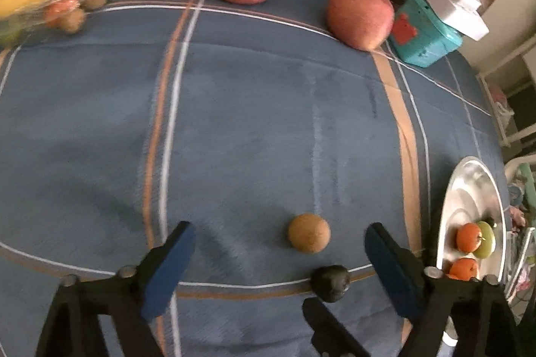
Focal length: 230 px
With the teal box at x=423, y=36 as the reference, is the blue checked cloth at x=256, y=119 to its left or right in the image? Left.
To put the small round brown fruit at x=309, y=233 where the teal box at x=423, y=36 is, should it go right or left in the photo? Right.
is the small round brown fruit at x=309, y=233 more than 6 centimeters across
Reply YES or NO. NO.
